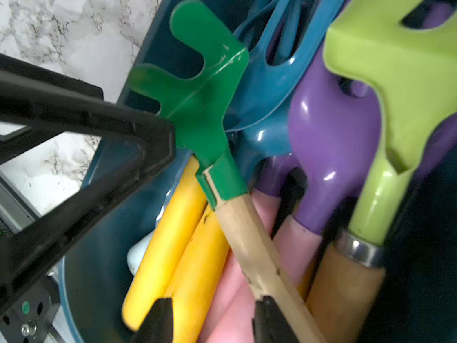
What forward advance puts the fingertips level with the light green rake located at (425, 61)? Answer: 3.6 cm
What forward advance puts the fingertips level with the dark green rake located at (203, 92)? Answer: 5.5 cm
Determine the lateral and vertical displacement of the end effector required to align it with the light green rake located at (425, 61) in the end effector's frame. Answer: right: 7.3 cm; up: 7.4 cm
